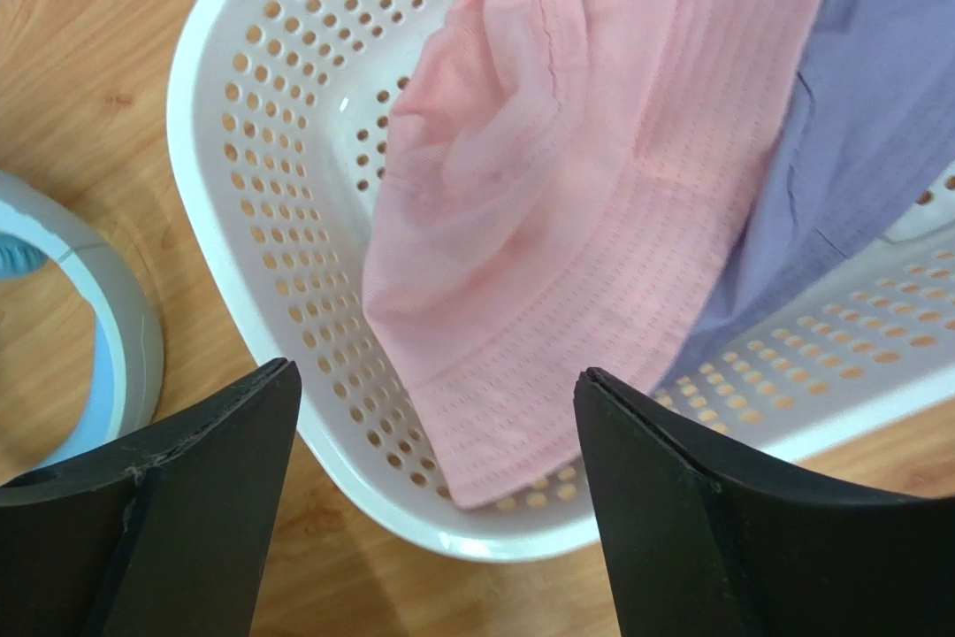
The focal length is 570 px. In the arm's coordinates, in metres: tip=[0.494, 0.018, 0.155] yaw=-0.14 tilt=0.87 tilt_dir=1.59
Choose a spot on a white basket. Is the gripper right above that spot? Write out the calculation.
White basket: pixel (291, 67)
Going straight down, the gripper lands at: (468, 358)
Offset right in the image ≈ -0.079 m
Offset up in the image ≈ 0.121 m
Image right, in the arm's axes = (cos(yaw), sin(yaw)) = (cos(-0.14), sin(-0.14)) = (0.990, -0.140)
Image up, in the arm's axes = (-sin(yaw), cos(yaw)) = (0.140, 0.990)
Move = offset right × image right + offset up × image up = -0.079 × (0.990, -0.140) + 0.121 × (0.140, 0.990) = (-0.061, 0.131) m
Target = tip + move = (0.494, 0.018) + (-0.061, 0.131) = (0.433, 0.149) m
Distance to move = √((-0.061)² + 0.131²) = 0.145 m
Lined up (within 0.02 m)? 0.145 ≥ 0.02, so no
